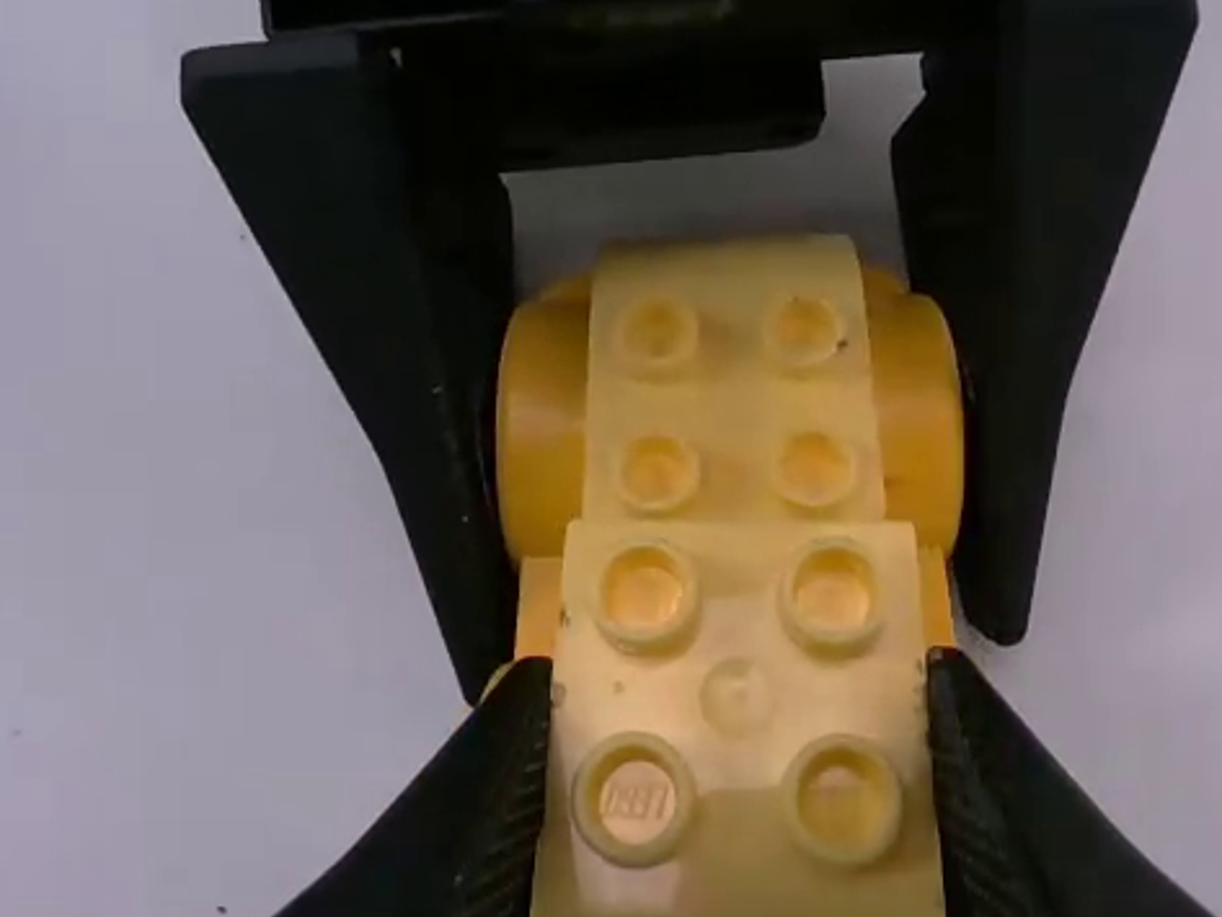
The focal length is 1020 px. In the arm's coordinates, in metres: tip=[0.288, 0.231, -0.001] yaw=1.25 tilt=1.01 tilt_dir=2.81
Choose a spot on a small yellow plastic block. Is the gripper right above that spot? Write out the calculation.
Small yellow plastic block: pixel (740, 778)
Spot straight below the gripper: (736, 711)
Gap right in the image ~ 0.000 m
Gap up in the image ~ -0.007 m
Image right, in the arm's axes = (cos(yaw), sin(yaw)) = (cos(1.25), sin(1.25)) = (0.315, 0.949)
Image up, in the arm's axes = (-sin(yaw), cos(yaw)) = (-0.949, 0.315)
Move = gap right * image right + gap up * image up = 0.000 * (0.315, 0.949) + (-0.007) * (-0.949, 0.315) = (0.007, -0.002) m
Target = tip + move = (0.288, 0.231) + (0.007, -0.002) = (0.295, 0.229) m
Distance to move = sqrt(0.007**2 + (-0.002)**2) = 0.007 m
Lined up (within 0.02 m)? 0.007 < 0.02, so yes
